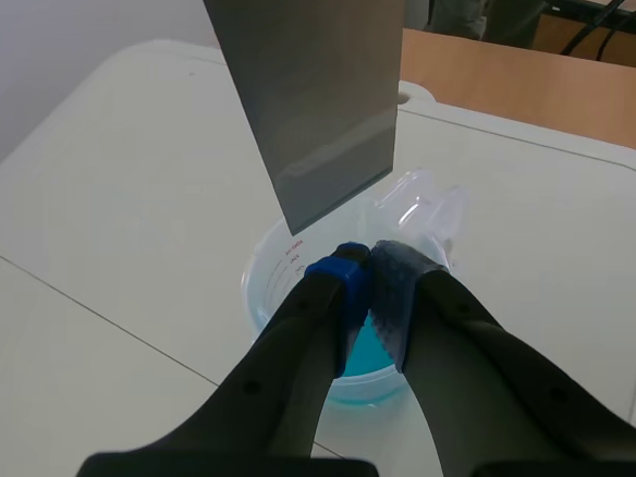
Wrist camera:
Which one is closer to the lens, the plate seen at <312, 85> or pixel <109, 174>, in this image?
Looks like the plate seen at <312, 85>.
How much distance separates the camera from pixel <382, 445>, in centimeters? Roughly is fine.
Its depth is about 23 centimeters.
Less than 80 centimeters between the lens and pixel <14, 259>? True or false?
true
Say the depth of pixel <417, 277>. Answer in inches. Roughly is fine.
4 inches from the camera.
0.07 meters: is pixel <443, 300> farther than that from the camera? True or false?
true
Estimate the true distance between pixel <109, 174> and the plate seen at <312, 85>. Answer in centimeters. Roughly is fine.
Roughly 33 centimeters.
